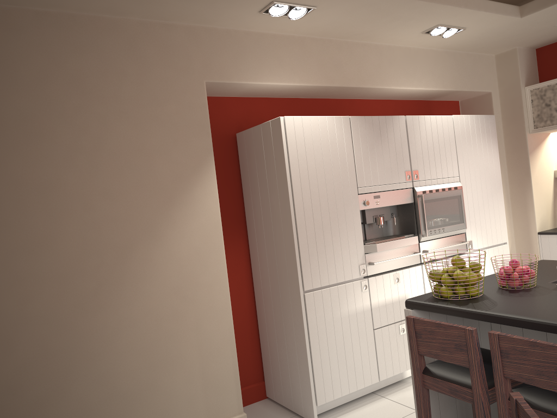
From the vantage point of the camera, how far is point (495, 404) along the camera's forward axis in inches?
120

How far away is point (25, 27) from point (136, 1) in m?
0.68

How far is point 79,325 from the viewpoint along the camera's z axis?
9.80 feet

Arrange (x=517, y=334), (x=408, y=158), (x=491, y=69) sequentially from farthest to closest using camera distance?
(x=491, y=69) > (x=408, y=158) > (x=517, y=334)

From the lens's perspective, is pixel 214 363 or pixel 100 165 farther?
pixel 214 363

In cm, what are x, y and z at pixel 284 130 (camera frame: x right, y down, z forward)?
(5, -55, 352)

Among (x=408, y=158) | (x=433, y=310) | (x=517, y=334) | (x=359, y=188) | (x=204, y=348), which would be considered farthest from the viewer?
(x=408, y=158)

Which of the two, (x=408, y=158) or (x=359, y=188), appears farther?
(x=408, y=158)

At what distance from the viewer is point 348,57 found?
4.25m

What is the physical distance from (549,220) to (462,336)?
152 inches

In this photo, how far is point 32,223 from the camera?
9.44 feet

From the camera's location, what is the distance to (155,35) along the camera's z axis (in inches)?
131

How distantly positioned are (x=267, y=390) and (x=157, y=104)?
8.19 ft

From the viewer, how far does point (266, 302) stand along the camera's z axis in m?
3.94

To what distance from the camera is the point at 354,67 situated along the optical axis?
4.28 m

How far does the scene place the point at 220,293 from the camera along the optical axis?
11.5 feet

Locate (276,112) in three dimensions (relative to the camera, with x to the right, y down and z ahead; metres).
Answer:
(-0.02, -0.84, 4.33)

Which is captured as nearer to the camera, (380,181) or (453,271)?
(453,271)

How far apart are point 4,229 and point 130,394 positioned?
4.25 ft

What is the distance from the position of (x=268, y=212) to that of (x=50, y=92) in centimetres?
172

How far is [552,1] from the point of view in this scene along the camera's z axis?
3975mm

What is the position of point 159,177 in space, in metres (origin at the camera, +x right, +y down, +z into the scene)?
(-0.82, -0.19, 3.30)

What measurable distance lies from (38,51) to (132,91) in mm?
595
